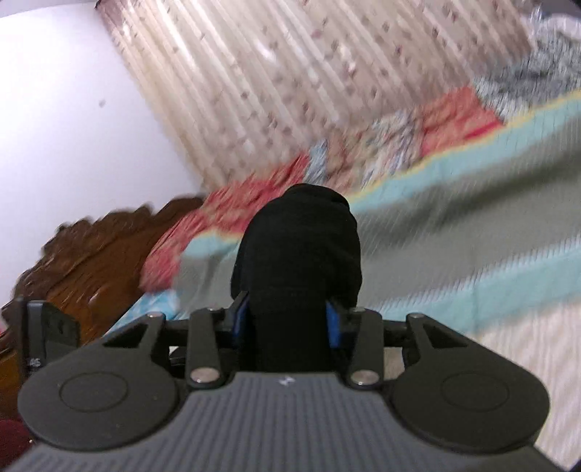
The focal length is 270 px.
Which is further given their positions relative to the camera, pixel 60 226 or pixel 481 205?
pixel 60 226

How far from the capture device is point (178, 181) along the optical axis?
1.492 meters

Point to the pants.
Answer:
(301, 247)

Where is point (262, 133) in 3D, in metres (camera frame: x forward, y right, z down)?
(1.357, -0.121, -0.528)

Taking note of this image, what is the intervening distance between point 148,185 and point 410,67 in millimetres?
1417

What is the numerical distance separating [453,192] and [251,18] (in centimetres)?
123.0

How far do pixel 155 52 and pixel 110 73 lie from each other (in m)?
0.348

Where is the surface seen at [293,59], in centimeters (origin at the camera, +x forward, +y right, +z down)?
(106.9, 3.7, -80.9)

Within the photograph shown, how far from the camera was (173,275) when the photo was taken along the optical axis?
0.965m

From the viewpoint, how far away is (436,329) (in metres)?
0.077

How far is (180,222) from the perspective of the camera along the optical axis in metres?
1.296

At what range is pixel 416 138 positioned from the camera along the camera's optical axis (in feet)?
2.565

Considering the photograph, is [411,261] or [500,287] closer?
[500,287]

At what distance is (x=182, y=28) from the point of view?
1131 mm

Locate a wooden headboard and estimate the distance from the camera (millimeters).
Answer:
(91,261), 951 millimeters

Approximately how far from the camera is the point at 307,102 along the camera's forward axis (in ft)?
3.814

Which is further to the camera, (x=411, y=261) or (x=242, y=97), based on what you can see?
(x=242, y=97)

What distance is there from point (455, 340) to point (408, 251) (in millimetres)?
478

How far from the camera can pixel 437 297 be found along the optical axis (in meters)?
0.374
